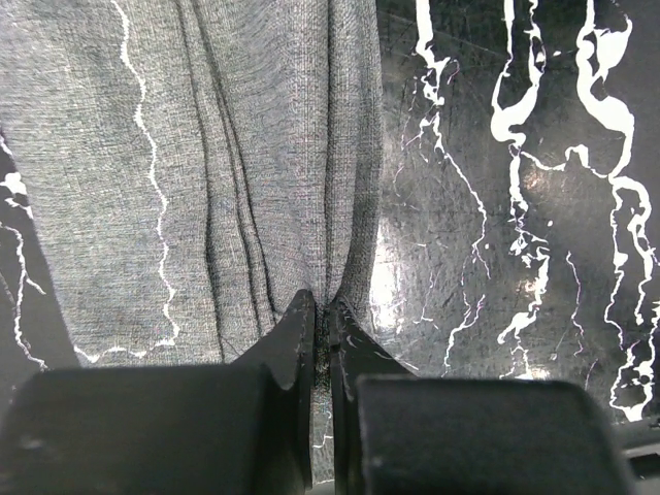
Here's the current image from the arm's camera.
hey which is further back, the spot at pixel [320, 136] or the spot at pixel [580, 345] the spot at pixel [580, 345]
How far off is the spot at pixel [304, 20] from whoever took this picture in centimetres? roughly 12.6 centimeters
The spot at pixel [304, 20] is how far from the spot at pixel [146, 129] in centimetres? roughly 7.4 centimeters
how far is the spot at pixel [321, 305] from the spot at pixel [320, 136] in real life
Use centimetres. roughly 5.6 centimeters
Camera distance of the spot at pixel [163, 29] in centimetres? roughly 14.6 centimeters
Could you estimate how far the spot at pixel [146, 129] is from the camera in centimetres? roughly 15.5 centimeters
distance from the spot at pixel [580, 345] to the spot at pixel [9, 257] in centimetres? roughly 28.7 centimeters
